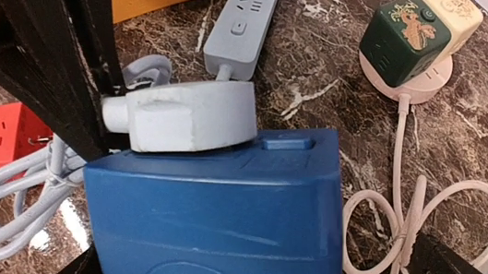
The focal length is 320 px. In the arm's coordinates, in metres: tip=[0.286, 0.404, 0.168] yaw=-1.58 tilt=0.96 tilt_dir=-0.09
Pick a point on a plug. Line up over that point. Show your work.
Plug: pixel (181, 116)
Where the gripper would land: (279, 256)
Offset right in the picture ~ -0.027 m
Offset up in the picture ~ 0.029 m
Picture right, in the arm's axes = (cos(yaw), sin(yaw)) = (cos(-1.58), sin(-1.58)) = (-0.009, -1.000)
Picture up, in the arm's axes = (-sin(yaw), cos(yaw)) = (1.000, -0.009)
Move = offset right * picture right + offset up * picture up = -0.027 * (-0.009, -1.000) + 0.029 * (1.000, -0.009) = (0.029, 0.027) m
Goal = tip + move = (0.286, 0.404) + (0.029, 0.027) = (0.315, 0.431) m
Distance to move = sqrt(0.029**2 + 0.027**2) = 0.040 m
Lined up before the move (within 0.02 m)? 0.040 >= 0.02, so no
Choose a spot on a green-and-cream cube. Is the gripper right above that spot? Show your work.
Green-and-cream cube: pixel (416, 31)
Where the gripper would land: (279, 256)
Offset right in the picture ~ 0.120 m
Offset up in the picture ~ 0.161 m
Picture right, in the arm's axes = (cos(yaw), sin(yaw)) = (cos(-1.58), sin(-1.58)) = (-0.009, -1.000)
Picture up, in the arm's axes = (-sin(yaw), cos(yaw)) = (1.000, -0.009)
Move = offset right * picture right + offset up * picture up = 0.120 * (-0.009, -1.000) + 0.161 * (1.000, -0.009) = (0.160, -0.121) m
Goal = tip + move = (0.286, 0.404) + (0.160, -0.121) = (0.446, 0.283) m
Distance to move = sqrt(0.160**2 + (-0.121)**2) = 0.201 m
Lined up (within 0.02 m)? 0.201 >= 0.02, so no
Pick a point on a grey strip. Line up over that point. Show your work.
Grey strip: pixel (243, 27)
Where the gripper would land: (279, 256)
Offset right in the picture ~ -0.021 m
Offset up in the picture ~ 0.196 m
Picture right, in the arm's axes = (cos(yaw), sin(yaw)) = (cos(-1.58), sin(-1.58)) = (-0.009, -1.000)
Picture up, in the arm's axes = (-sin(yaw), cos(yaw)) = (1.000, -0.009)
Move = offset right * picture right + offset up * picture up = -0.021 * (-0.009, -1.000) + 0.196 * (1.000, -0.009) = (0.196, 0.019) m
Goal = tip + move = (0.286, 0.404) + (0.196, 0.019) = (0.482, 0.423) m
Distance to move = sqrt(0.196**2 + 0.019**2) = 0.197 m
Lined up before the move (within 0.02 m)? 0.197 >= 0.02, so no
